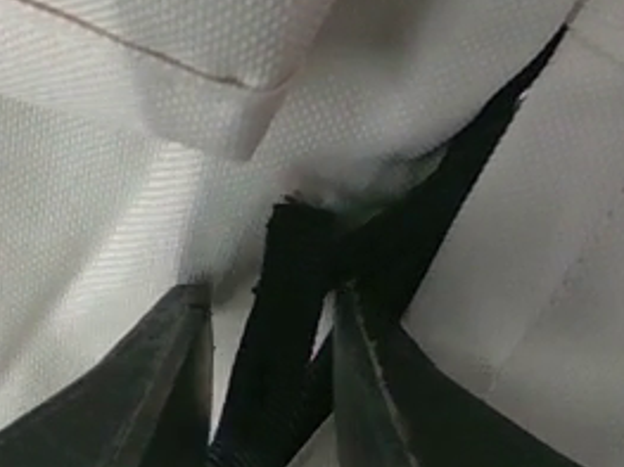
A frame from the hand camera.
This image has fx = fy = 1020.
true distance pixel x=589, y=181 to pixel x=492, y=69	1.6 cm
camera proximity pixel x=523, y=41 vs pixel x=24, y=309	pixel x=523, y=41
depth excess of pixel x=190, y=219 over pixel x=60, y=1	4.0 cm
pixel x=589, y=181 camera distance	11.1 cm
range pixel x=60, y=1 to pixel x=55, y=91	1.1 cm
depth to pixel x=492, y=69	10.9 cm
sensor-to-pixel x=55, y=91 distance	9.9 cm
